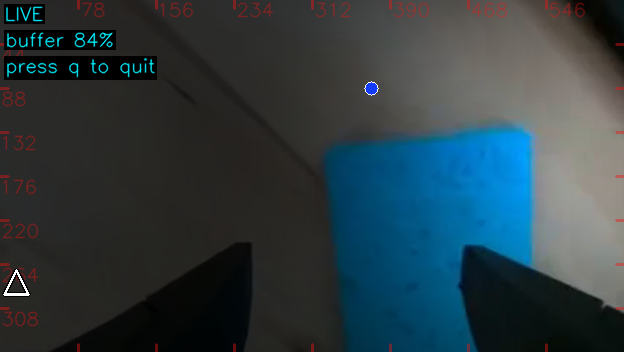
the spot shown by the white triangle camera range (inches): 6.9
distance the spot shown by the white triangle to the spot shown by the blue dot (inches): 5.8
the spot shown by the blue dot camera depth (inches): 6.1
